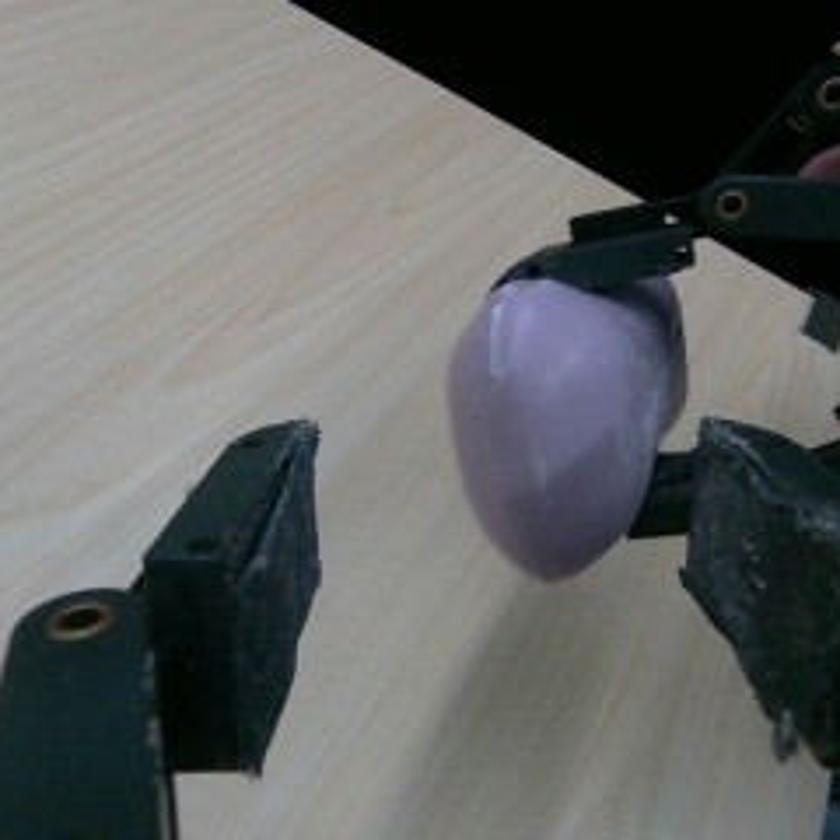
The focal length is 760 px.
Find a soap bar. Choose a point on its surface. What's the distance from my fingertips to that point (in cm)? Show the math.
Where the fingertips would meet: at (513, 470), depth ≈ 11.4 cm
Soap bar: at (565, 421), depth ≈ 12.5 cm
Forward = object depth - fingertip depth = 12.5 - 11.4 = 1.1 cm
Right of the fingertips ≈ 1.0 cm
Down from the fingertips ≈ -0.7 cm
Total distance = √(forward² + right² + down²) = √(1.1² + 1.0² + (-0.7)²) = 1.6 cm
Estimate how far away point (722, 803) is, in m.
0.232
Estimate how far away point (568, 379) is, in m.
0.125
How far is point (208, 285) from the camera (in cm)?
30.8
